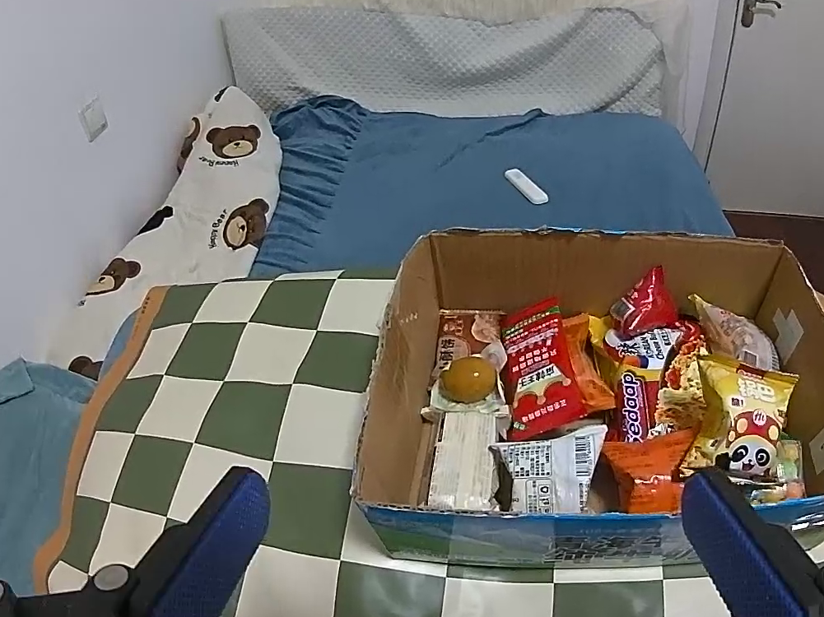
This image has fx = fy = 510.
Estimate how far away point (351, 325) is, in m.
0.492
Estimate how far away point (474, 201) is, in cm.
124.9
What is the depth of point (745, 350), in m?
0.374
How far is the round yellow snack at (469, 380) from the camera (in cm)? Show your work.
Real span ~ 4.8 cm
Opposite edges: (438, 380), (496, 380)
Span in the image = 496 - 438 = 58 px
Distance = focal length * real span / span in the image = 510 * 4.8 / 58 = 42.2 cm
